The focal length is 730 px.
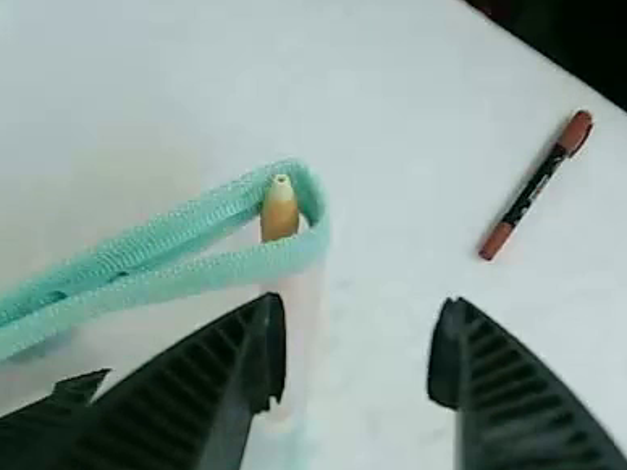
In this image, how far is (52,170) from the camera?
1.385 feet

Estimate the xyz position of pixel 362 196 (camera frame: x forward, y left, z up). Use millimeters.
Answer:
(436, -30, 23)

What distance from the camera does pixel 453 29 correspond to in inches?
19.89

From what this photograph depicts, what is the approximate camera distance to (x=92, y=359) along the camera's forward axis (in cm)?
37.4

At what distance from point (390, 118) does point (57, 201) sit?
0.684ft

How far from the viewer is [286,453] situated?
365mm

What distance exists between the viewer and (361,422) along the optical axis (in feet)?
1.235

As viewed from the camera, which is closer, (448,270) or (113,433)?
(113,433)

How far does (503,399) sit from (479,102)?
1.301ft

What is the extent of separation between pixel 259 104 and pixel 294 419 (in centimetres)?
19.8

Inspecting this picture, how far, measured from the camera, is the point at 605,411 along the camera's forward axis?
0.393 meters

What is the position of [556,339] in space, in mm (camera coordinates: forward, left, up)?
(408, -135, -58)

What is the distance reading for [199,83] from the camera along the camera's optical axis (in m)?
0.463

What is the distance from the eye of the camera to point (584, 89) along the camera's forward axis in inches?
19.35

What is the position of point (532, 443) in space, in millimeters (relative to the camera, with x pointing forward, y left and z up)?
(96, -28, -27)

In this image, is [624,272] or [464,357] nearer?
[464,357]

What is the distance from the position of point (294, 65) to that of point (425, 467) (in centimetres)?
26.1

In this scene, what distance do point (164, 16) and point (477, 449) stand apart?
1.457 ft

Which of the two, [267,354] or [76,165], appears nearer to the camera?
[267,354]

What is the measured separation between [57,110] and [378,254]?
0.213 m

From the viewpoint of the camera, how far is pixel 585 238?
0.438m
